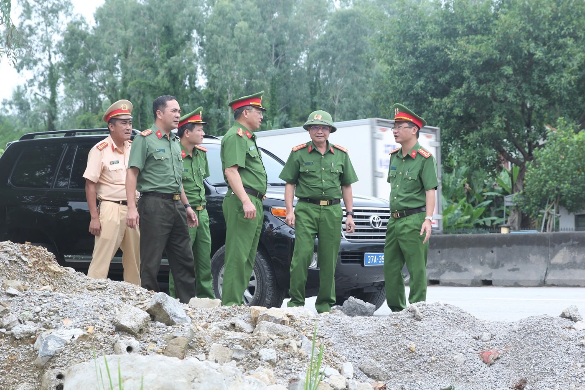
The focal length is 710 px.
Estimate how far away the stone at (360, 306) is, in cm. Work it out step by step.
Endpoints: (342, 304), (373, 314)
Actual span ≈ 28.4 cm
Span in the image = sqrt((373 - 342)^2 + (314 - 304)^2) = 33 px
Distance from the camera = focal length * actual span / span in the image = 710 * 28.4 / 33 = 611.0 cm
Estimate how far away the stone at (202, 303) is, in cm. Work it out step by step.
Endpoints: (189, 302), (220, 304)
Actual span ≈ 25.3 cm
Span in the image = sqrt((220 - 189)^2 + (304 - 302)^2) = 31 px
Distance from the camera = focal length * actual span / span in the image = 710 * 25.3 / 31 = 579.5 cm
